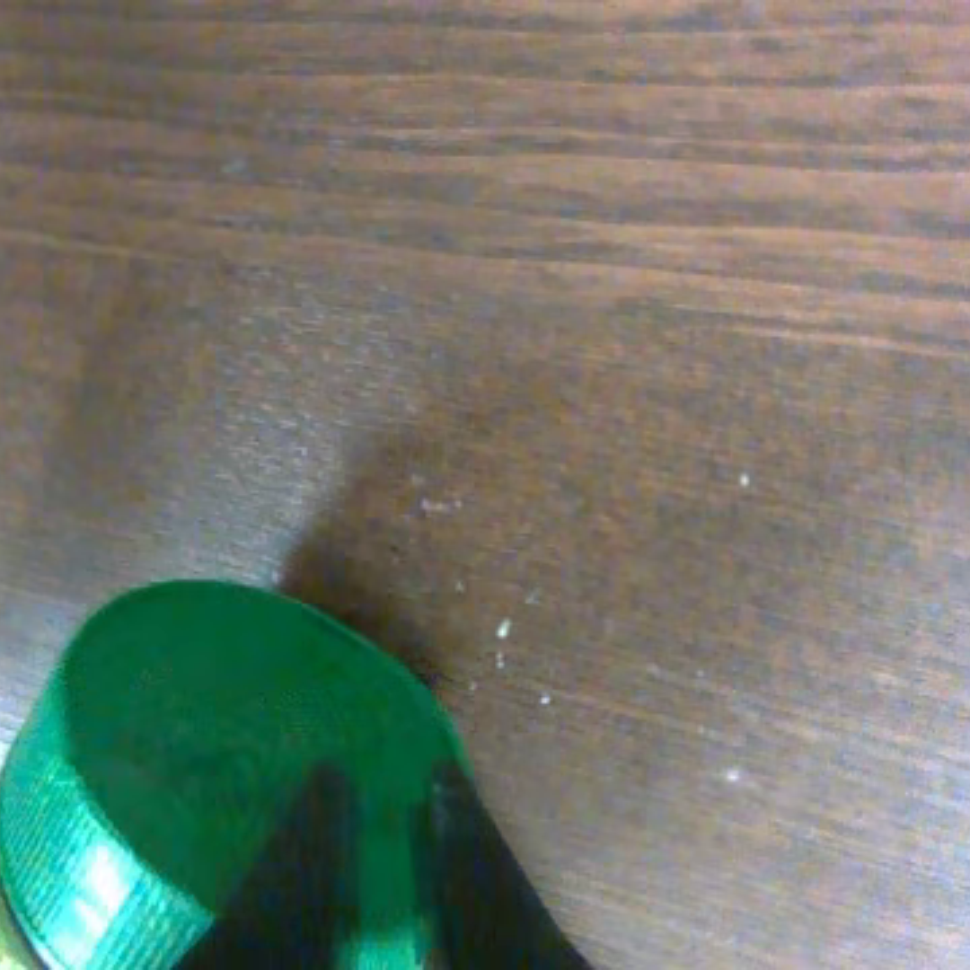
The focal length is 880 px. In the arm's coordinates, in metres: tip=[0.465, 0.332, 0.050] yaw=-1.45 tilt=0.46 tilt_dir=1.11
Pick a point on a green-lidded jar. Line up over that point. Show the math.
Green-lidded jar: pixel (216, 688)
Going straight down, the gripper lands at: (508, 640)
Offset right in the image ~ -0.031 m
Offset up in the image ~ 0.002 m
Image right, in the arm's axes = (cos(yaw), sin(yaw)) = (cos(-1.45), sin(-1.45)) = (0.121, -0.993)
Image up, in the arm's axes = (-sin(yaw), cos(yaw)) = (0.993, 0.121)
Move = offset right * image right + offset up * image up = -0.031 * (0.121, -0.993) + 0.002 * (0.993, 0.121) = (-0.002, 0.031) m
Target = tip + move = (0.465, 0.332) + (-0.002, 0.031) = (0.463, 0.363) m
Distance to move = sqrt((-0.002)**2 + 0.031**2) = 0.031 m
Already lined up (within 0.02 m)? 0.031 >= 0.02, so no
